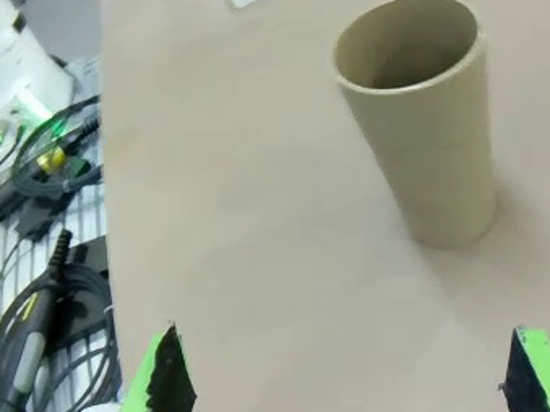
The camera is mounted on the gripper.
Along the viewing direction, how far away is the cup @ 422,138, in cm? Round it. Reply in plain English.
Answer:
The distance from the camera to the cup @ 422,138 is 30 centimetres.
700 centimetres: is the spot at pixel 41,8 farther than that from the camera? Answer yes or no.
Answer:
no
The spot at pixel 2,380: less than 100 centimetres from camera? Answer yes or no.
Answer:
yes
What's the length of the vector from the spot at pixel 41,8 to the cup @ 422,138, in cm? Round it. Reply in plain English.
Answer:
Taking depth into account, the spot at pixel 41,8 and the cup @ 422,138 are 366 centimetres apart.
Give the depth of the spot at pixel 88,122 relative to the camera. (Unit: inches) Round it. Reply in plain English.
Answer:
The z-distance from the camera to the spot at pixel 88,122 is 36 inches.
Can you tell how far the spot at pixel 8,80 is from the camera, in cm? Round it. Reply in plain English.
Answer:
Measured from the camera, the spot at pixel 8,80 is 90 centimetres away.
